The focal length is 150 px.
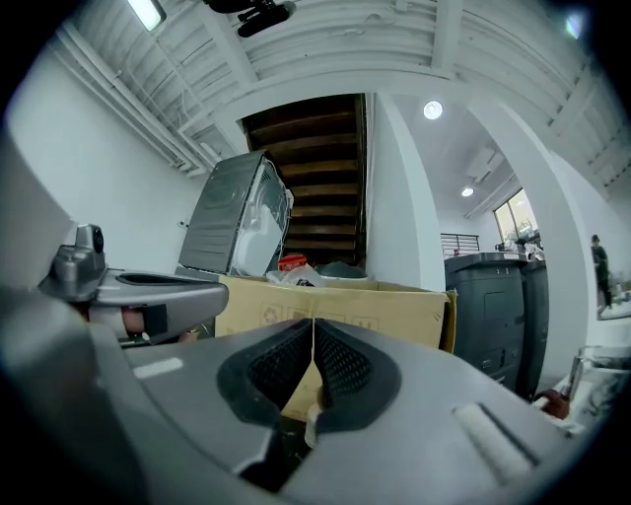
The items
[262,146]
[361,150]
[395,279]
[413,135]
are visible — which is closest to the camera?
[395,279]

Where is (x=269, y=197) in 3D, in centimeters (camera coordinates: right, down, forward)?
(-30.9, -32.7, 93.1)

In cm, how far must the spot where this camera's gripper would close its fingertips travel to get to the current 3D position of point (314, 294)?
15.8

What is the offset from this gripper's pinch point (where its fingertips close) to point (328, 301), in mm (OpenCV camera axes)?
(29, 43, 147)

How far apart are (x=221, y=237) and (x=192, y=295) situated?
2.414 ft

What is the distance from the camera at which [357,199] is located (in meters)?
1.609

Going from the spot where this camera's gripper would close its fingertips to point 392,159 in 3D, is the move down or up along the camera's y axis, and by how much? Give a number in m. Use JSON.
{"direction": "up", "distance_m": 0.546}

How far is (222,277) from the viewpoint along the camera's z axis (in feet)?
1.042

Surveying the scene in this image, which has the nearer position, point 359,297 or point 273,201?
point 359,297

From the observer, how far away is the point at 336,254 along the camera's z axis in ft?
7.300

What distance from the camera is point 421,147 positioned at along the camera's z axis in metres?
2.968

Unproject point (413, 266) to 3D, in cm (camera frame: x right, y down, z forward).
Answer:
(34.9, 7.0, 47.8)

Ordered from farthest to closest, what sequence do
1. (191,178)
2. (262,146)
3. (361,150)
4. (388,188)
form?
(191,178)
(262,146)
(361,150)
(388,188)

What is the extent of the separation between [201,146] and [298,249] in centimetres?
190.8

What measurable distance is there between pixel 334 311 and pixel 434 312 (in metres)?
0.185

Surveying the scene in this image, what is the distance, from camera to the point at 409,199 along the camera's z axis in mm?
521

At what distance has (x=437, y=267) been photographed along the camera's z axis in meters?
0.410

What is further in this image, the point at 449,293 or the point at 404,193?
the point at 404,193

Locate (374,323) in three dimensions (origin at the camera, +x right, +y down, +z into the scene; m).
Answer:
(0.100, 0.132, 0.233)

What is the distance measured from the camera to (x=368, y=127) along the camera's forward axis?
126.9 centimetres

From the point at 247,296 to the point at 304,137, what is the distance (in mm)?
1661

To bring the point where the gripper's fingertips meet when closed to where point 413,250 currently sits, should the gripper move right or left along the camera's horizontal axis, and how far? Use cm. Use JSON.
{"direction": "right", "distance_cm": 36.1}

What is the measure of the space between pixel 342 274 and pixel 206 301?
3.499 feet

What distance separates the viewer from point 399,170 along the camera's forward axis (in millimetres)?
616

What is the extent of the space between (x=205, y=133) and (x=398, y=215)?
2.363 metres

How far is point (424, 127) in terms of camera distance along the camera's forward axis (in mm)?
2493

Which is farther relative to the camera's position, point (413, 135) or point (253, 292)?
point (413, 135)
